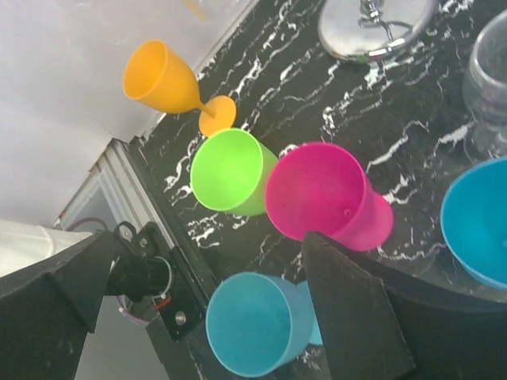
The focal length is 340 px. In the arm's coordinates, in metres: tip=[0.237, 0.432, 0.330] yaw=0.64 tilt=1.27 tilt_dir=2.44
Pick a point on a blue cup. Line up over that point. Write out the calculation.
Blue cup: pixel (493, 207)
Where the gripper would land: (368, 278)
Gap right in the image ≈ 0.118 m
Gap up in the image ≈ 0.042 m
Image right, in the arm's axes = (cos(yaw), sin(yaw)) = (cos(0.64), sin(0.64)) = (0.802, 0.597)
Image up, in the arm's axes = (-sin(yaw), cos(yaw)) = (-0.597, 0.802)
Move = gap right * image right + gap up * image up = 0.118 * (0.802, 0.597) + 0.042 * (-0.597, 0.802) = (0.070, 0.104) m
Target = tip + move = (0.237, 0.432) + (0.070, 0.104) = (0.307, 0.536) m
Distance to move = sqrt(0.070^2 + 0.104^2) = 0.125 m
Lined up to begin with (within 0.02 m)? 0.125 >= 0.02, so no
